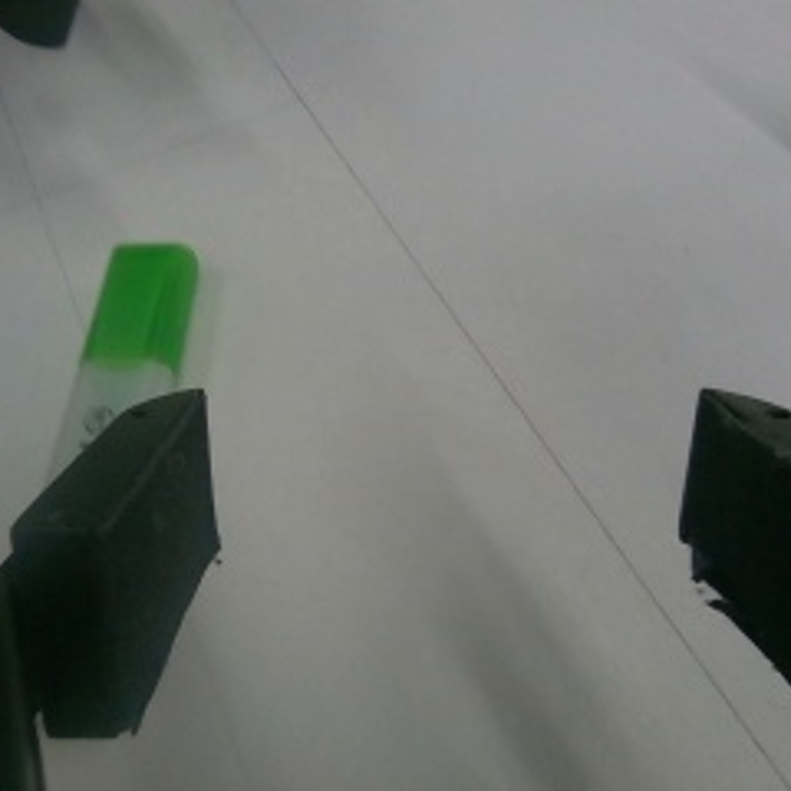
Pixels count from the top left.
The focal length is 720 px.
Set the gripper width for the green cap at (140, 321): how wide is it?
2.3 centimetres
